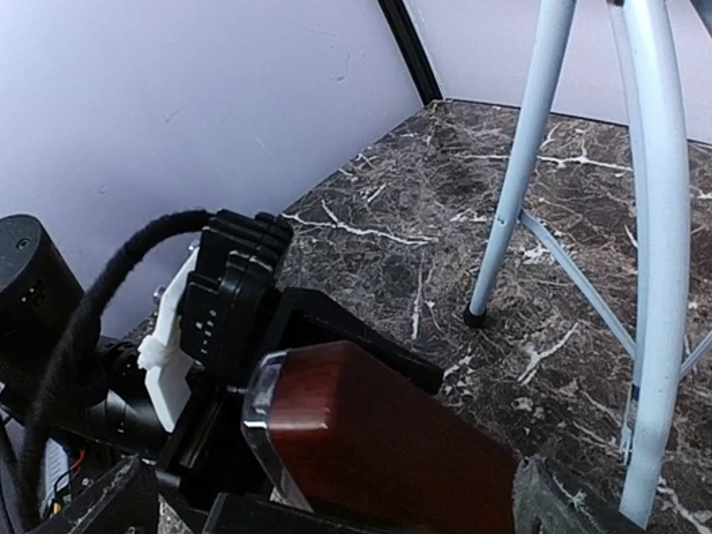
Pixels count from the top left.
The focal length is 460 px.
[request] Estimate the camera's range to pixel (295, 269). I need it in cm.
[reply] It's about 57.4 cm away.
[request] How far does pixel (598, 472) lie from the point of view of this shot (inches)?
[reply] The depth is 10.0 in.
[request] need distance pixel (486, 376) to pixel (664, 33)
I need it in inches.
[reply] Somewhere around 11.7 in.
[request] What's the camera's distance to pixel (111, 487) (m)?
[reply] I'd say 0.076 m.
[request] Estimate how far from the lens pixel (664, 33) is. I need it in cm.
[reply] I'd estimate 9.2 cm.
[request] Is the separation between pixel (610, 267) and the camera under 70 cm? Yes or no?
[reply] Yes.
